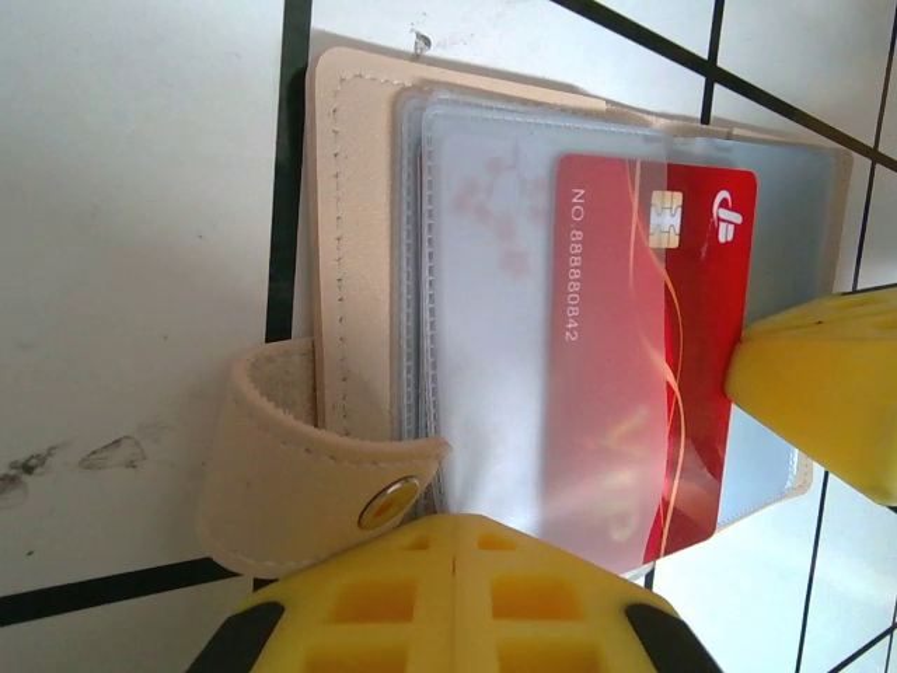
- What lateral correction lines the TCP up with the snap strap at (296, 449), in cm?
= left: 1.9
